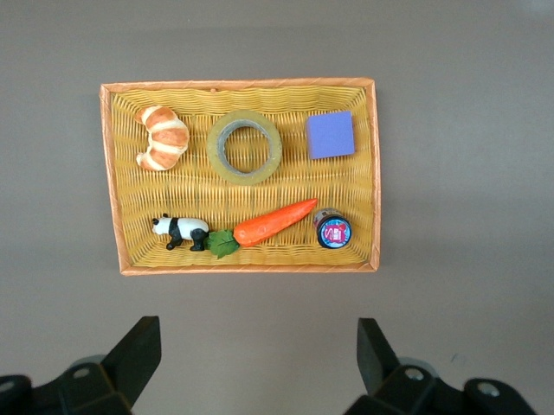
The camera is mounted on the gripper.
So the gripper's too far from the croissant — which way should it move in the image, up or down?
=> Up
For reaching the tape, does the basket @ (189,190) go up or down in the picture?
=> Up
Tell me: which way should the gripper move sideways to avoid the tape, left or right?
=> Right
